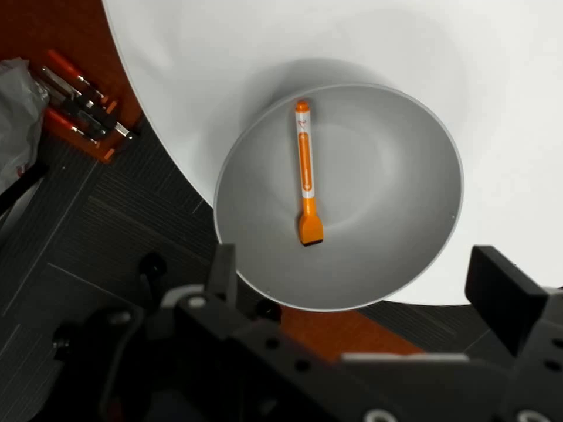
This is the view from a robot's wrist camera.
which is nearer, the marker at column 307, row 157 or the gray bowl at column 378, row 235
the marker

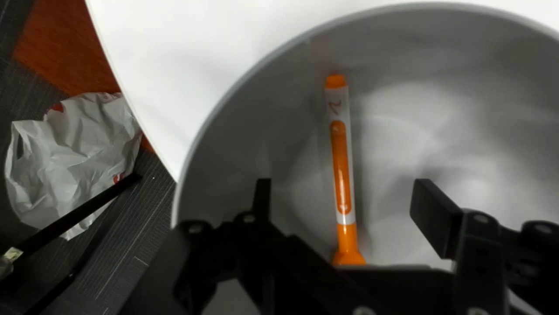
which is nearer, the white plastic bag at column 74, row 153 or the marker at column 342, row 166
the marker

